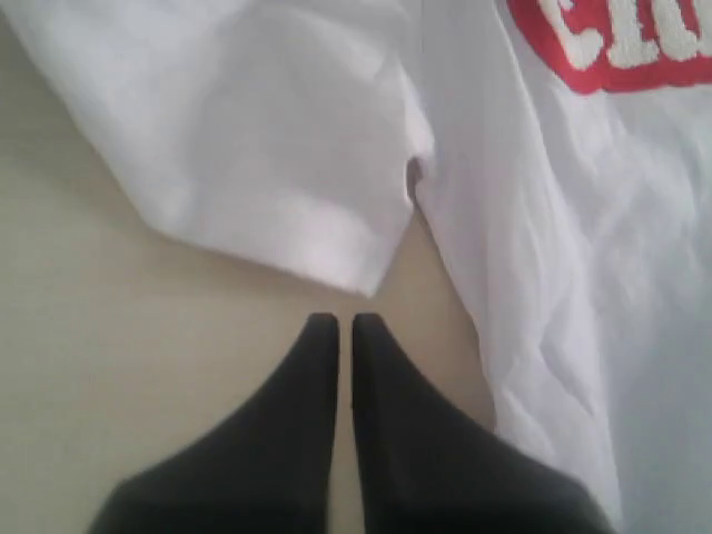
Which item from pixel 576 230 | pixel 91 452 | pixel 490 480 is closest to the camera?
pixel 490 480

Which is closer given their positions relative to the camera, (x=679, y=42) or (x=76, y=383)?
(x=76, y=383)

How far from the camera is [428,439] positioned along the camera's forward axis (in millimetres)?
73

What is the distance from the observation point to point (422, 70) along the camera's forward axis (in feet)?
0.709

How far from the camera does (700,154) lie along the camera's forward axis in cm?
24.3

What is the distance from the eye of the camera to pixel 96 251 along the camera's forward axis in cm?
18.3

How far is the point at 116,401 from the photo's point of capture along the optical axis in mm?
180

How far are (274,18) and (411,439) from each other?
6.69 inches

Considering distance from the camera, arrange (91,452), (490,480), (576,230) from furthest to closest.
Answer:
(576,230), (91,452), (490,480)

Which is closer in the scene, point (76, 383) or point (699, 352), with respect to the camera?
point (76, 383)

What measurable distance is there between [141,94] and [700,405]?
0.829 feet

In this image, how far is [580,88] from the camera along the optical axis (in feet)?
0.764

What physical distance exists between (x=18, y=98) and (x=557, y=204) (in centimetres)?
20.1

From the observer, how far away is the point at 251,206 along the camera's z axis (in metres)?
0.198

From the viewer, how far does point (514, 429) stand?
0.665ft

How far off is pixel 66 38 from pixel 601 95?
0.209 m

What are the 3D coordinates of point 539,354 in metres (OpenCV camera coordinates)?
(0.071, 0.043, 0.212)

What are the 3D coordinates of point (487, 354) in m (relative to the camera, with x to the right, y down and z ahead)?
(0.051, 0.043, 0.211)

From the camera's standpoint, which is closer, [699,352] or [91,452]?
[91,452]

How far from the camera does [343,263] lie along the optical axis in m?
0.204

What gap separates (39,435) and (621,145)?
24.7 centimetres

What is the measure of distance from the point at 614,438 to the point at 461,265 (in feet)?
0.315

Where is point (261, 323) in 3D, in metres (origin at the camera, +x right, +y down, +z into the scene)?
(-0.033, 0.029, 0.194)
